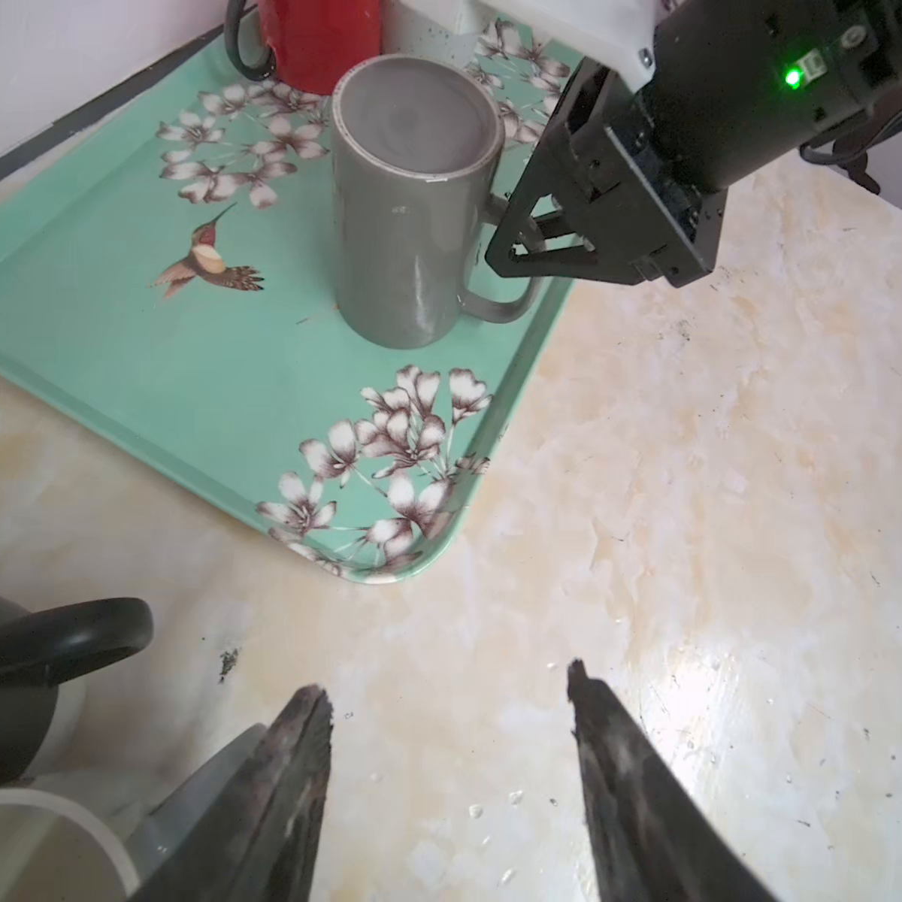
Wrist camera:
**To tow the handle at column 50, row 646 over to the red mug, which way should the robot drag it, right or left?**
right

**Which way should the camera turn, right or left, for the handle to still be visible after whatever is at the centre of the current view has left the frame?**
left

**If the left side of the image is trimmed away right up to the gripper, is the red mug removed?**
yes

**A robot must accept the correct claim about distance to the camera. Which does it accept: the handle is nearer or the red mug is nearer?**
the handle is nearer

**Discarding the one that sits lower in the picture, which of the red mug or the handle is kept?**
the red mug

